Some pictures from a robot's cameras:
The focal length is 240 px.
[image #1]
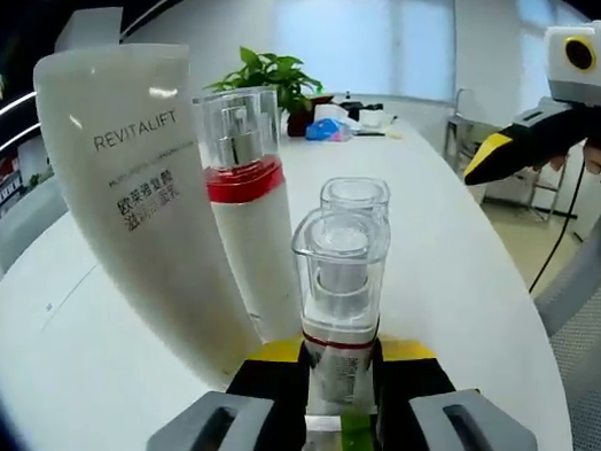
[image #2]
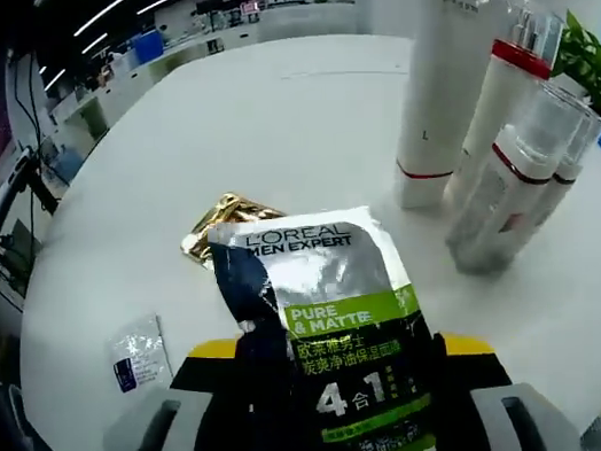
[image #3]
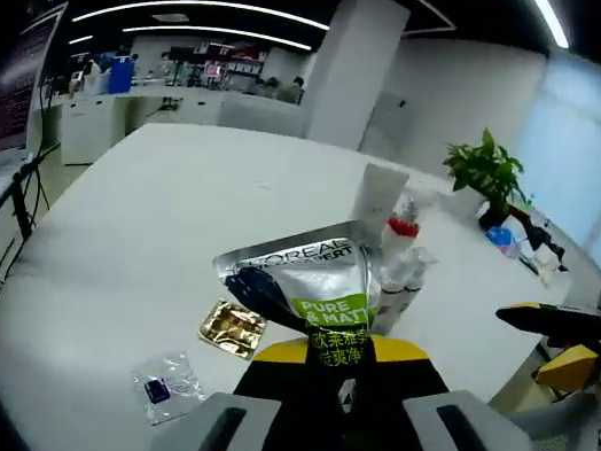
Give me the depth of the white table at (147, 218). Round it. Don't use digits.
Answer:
fourteen inches
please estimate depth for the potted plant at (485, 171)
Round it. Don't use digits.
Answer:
twenty-eight inches
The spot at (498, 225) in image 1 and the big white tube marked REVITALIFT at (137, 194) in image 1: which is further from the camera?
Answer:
the spot at (498, 225) in image 1
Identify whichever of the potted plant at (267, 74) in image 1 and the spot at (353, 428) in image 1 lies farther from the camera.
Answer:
the potted plant at (267, 74) in image 1
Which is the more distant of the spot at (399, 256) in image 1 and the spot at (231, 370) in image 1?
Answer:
the spot at (399, 256) in image 1
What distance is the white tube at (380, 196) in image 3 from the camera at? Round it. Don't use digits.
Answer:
nine inches
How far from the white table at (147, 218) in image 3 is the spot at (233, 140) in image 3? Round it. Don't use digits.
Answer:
twenty-two inches
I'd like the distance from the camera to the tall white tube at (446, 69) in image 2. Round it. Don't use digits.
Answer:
three inches
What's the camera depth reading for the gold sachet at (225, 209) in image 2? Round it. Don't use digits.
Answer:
eight inches
